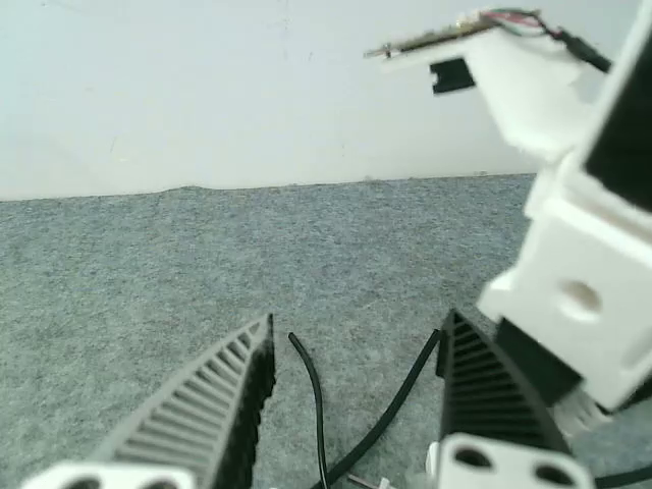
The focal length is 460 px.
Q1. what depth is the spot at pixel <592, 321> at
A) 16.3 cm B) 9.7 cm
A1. B) 9.7 cm

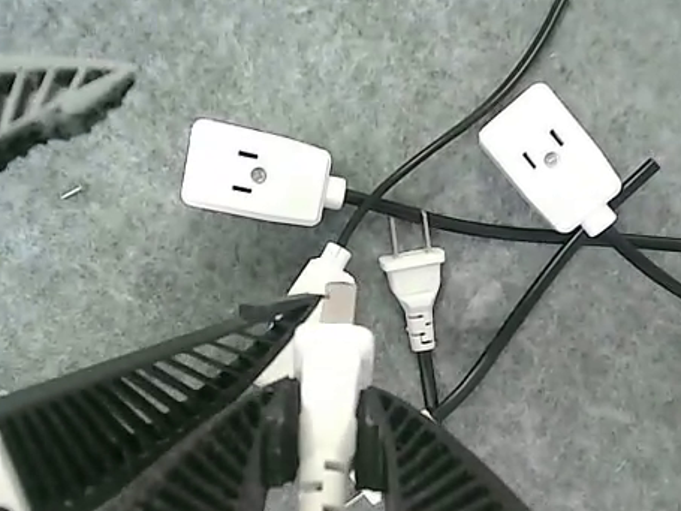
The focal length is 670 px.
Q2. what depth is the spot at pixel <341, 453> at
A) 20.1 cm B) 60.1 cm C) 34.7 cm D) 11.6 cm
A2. D) 11.6 cm

